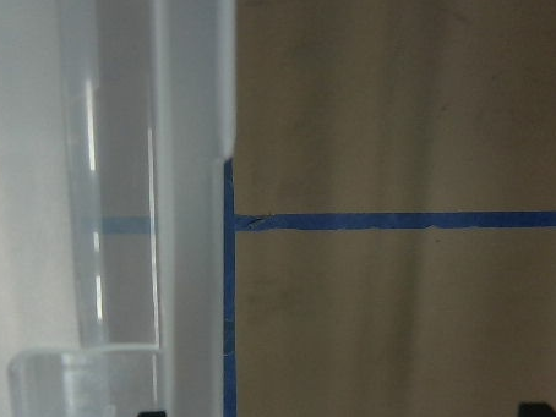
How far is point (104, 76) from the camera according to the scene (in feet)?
0.990

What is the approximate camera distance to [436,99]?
316 mm

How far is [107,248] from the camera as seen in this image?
32.7 cm

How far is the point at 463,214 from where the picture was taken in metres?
0.335

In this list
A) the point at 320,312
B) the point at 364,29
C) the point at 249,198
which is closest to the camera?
the point at 364,29

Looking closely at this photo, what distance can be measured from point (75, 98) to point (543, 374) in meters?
0.336

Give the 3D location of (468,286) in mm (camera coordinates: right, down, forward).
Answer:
(119, 49, 348)

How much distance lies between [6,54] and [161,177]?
99mm

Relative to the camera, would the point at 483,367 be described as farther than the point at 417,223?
Yes

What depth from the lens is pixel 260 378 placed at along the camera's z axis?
35.7cm

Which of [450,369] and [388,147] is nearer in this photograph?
[388,147]

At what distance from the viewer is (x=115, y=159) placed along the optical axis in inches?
12.35

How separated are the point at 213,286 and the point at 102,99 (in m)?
0.123

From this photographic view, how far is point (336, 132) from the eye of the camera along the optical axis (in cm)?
31.8

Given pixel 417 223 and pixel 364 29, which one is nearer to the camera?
pixel 364 29

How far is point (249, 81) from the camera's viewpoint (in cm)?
30.8

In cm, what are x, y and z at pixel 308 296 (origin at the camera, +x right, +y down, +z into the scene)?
(1.8, 5.4, 34.4)

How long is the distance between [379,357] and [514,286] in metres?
0.097

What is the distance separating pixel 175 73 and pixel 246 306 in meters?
0.141

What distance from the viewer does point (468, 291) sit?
0.349 m

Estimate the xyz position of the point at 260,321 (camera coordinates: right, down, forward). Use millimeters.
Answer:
(-11, 69, 347)

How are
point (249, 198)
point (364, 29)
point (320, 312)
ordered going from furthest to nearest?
point (320, 312), point (249, 198), point (364, 29)

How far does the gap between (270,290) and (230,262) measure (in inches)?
1.17
